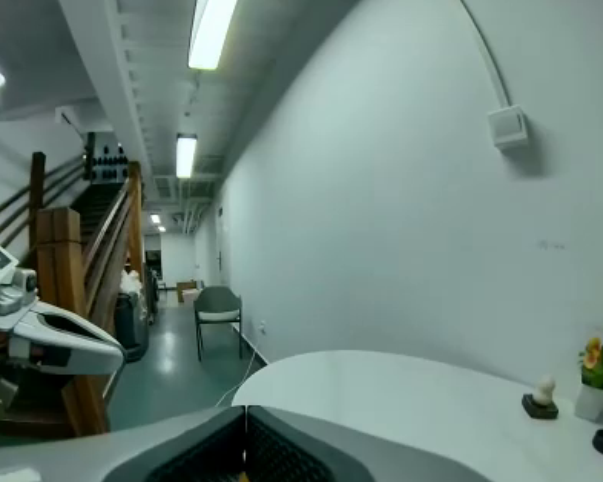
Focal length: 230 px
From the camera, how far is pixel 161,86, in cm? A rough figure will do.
The depth of pixel 161,86 is 162 cm.
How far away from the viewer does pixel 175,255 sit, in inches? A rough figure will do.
The estimated depth of pixel 175,255 from the camera is 162 in.
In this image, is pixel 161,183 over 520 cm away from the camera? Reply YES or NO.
NO
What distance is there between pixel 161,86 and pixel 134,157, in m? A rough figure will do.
The distance separating pixel 161,86 and pixel 134,157 is roughly 1.14 m.
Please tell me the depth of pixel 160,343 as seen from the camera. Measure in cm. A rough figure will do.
Pixel 160,343 lies at roughly 223 cm from the camera.
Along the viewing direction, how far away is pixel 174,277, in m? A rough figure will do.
Seen from the camera, pixel 174,277 lies at a depth of 4.01 m.
